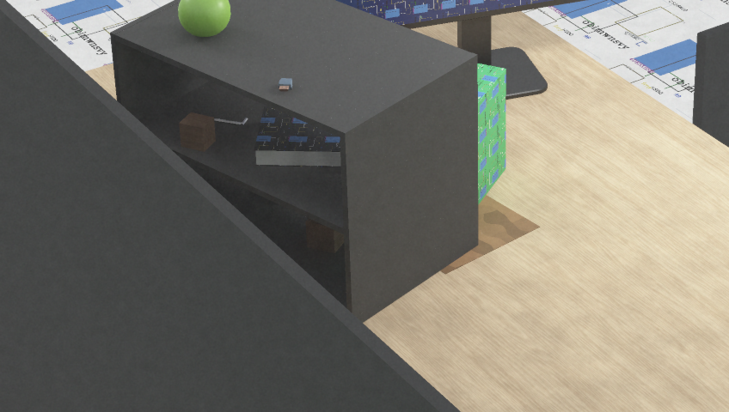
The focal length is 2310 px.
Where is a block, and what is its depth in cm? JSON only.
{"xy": [197, 131], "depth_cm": 358.9}
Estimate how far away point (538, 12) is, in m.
6.181
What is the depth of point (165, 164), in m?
3.083
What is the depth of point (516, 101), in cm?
406.6
